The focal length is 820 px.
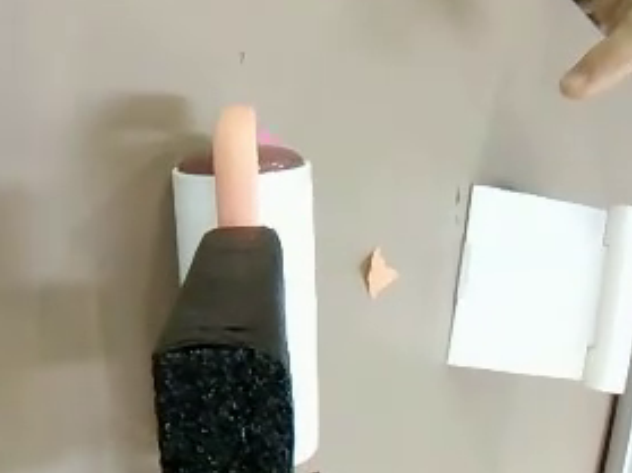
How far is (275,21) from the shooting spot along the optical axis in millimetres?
307

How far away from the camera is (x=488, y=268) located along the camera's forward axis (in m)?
0.460

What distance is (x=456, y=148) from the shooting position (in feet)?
1.446

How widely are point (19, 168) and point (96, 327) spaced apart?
0.190 ft

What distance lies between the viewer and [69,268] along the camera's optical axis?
0.781 ft

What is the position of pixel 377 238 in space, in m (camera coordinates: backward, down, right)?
(-0.382, 0.001, 0.029)

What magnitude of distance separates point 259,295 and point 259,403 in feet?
0.084

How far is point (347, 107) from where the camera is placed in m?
0.352

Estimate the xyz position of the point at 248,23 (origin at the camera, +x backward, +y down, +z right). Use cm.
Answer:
(-29.4, -7.8, -2.3)

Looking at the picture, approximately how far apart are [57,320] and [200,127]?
84 mm

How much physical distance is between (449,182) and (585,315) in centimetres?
11.7

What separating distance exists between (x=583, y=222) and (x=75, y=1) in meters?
0.334

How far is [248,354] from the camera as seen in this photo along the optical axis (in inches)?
4.48

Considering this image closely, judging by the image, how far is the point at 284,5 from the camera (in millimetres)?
310

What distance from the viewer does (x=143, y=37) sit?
254 millimetres

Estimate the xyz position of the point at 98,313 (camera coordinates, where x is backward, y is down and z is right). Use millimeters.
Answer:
(-250, 24, -68)

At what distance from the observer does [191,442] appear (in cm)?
11.5

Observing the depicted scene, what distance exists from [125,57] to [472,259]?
0.266 meters
